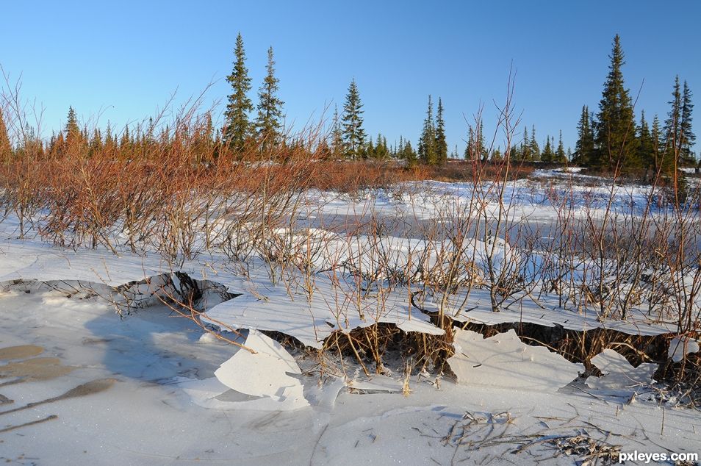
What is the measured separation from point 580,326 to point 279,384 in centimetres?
196

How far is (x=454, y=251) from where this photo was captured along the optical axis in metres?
3.37

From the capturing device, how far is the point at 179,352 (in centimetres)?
330

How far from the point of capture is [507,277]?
12.7 feet

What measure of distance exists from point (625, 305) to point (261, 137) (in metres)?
3.90

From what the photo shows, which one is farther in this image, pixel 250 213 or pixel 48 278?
pixel 250 213

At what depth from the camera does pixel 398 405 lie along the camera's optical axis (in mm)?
2580

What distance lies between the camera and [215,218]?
5.09 m

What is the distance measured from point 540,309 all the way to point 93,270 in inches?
138

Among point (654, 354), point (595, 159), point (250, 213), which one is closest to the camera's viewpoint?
point (654, 354)

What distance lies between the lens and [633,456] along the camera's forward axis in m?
2.11

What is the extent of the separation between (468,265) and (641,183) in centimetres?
2148

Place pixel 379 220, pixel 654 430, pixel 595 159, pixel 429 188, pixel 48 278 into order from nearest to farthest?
pixel 654 430 < pixel 48 278 < pixel 379 220 < pixel 429 188 < pixel 595 159

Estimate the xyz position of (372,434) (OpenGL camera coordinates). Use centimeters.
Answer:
(11, -96, -229)

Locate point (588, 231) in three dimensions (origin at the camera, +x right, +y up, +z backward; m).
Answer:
(2.09, 0.02, -4.21)

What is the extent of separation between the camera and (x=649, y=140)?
28.7 meters

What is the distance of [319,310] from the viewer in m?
3.17

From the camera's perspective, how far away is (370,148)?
136 feet

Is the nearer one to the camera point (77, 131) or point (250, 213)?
point (250, 213)

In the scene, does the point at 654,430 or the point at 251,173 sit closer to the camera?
the point at 654,430

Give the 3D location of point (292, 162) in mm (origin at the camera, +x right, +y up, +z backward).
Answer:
(-592, 711, -4875)

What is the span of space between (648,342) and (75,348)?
3.81 metres

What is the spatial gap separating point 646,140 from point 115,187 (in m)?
31.9
